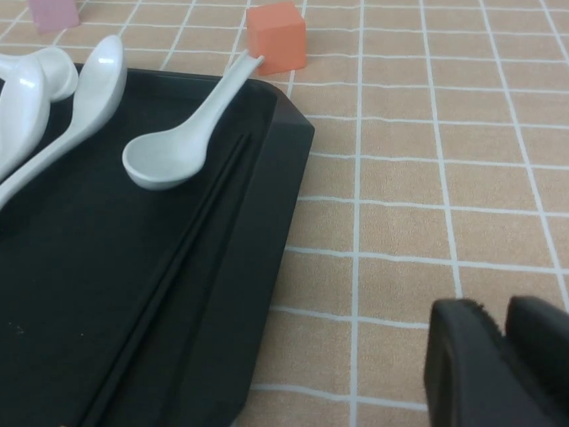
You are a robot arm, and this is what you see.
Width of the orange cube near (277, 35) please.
About 4.2 centimeters
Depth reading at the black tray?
About 29.0 centimeters
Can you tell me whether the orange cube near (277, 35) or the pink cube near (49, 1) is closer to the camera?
The orange cube
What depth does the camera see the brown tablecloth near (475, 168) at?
About 35.1 centimeters
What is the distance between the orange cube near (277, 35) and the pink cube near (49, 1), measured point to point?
About 20.1 centimeters
